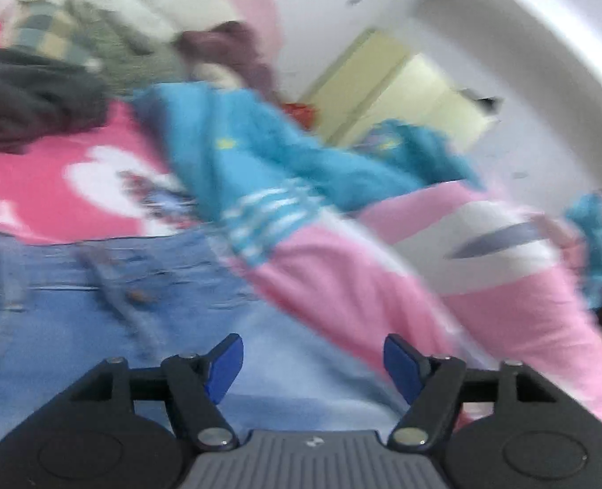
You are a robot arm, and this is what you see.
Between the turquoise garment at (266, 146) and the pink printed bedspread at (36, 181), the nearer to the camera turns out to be the pink printed bedspread.
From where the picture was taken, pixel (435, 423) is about 6.2 centimeters away.
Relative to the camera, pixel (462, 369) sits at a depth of 8.6 centimeters.
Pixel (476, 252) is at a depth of 40.0 centimeters.
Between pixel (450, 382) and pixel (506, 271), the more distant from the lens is pixel (506, 271).
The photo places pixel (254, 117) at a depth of 61.7 centimeters.
